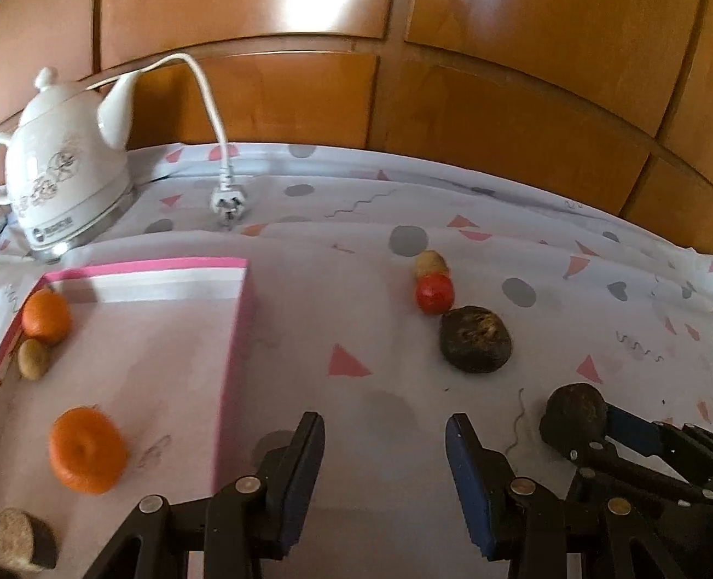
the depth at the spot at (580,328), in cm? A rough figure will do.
23 centimetres.
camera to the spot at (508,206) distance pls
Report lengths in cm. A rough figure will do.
34 centimetres.
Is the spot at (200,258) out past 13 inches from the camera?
Nope.
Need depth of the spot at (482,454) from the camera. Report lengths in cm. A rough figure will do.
8 centimetres.
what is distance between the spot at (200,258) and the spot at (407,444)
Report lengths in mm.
160 millimetres.
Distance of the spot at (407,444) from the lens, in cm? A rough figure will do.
15 centimetres.
